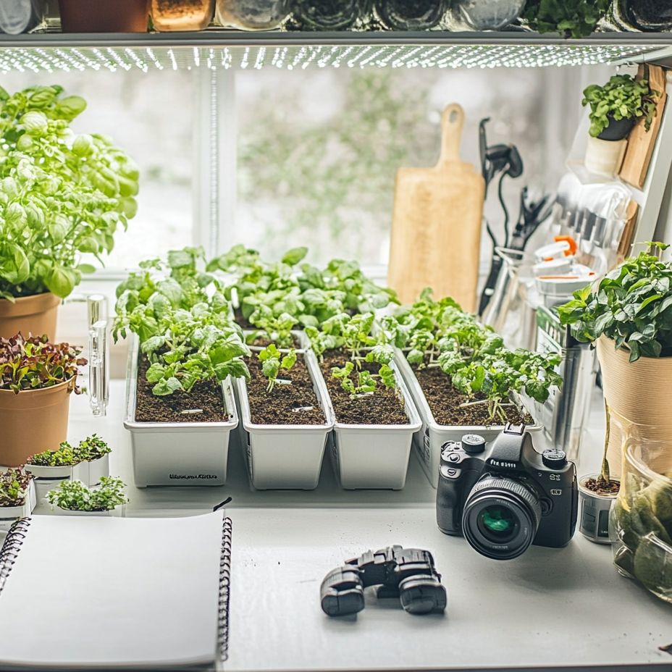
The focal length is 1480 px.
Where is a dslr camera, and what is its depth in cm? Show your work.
Pixel: (506, 494)
Edge pixels: (440, 476), (578, 510)
Size in the image = √((578 - 440)² + (510 - 476)²) = 142 px
True size ≈ 12.8 cm
Distance = focal length × true size / size in the image = 1480 × 12.8 / 142 = 133.4 cm
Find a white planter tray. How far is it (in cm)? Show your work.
Pixel: (177, 442)
Edge pixels: (127, 395), (223, 483)
Size in the image = √((223 - 127)² + (483 - 395)²) = 130 px
True size ≈ 12.9 cm
Distance = focal length × true size / size in the image = 1480 × 12.9 / 130 = 146.9 cm
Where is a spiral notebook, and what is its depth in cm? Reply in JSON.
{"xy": [103, 594], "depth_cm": 127.5}
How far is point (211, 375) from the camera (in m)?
1.516
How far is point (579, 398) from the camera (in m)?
1.556
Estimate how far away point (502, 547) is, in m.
1.320
